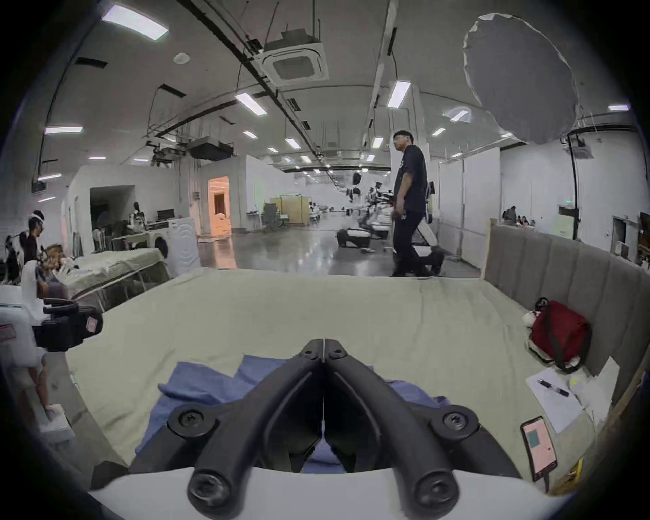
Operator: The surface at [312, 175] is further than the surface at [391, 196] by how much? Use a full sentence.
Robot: Seen from the camera, the surface at [312, 175] lies further off than the surface at [391, 196] by about 5.2 meters.
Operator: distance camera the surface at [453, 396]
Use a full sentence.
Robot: The surface at [453, 396] lies at roughly 0.3 meters from the camera.
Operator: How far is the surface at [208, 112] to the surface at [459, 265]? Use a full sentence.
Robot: Measured in 3D, the distance from the surface at [208, 112] to the surface at [459, 265] is 6.5 meters.
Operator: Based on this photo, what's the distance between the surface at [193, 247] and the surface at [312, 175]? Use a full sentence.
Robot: In the real scene, the surface at [193, 247] and the surface at [312, 175] are separated by 6.1 meters, point to point.
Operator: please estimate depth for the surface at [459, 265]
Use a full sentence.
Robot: Looking through the camera, the surface at [459, 265] is about 2.6 meters away.
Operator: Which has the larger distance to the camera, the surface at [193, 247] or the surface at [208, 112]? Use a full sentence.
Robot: Out of the surface at [193, 247] and the surface at [208, 112], the one further from the camera is the surface at [208, 112].
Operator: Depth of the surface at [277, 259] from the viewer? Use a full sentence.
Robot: In camera coordinates, the surface at [277, 259] has a depth of 3.3 meters.
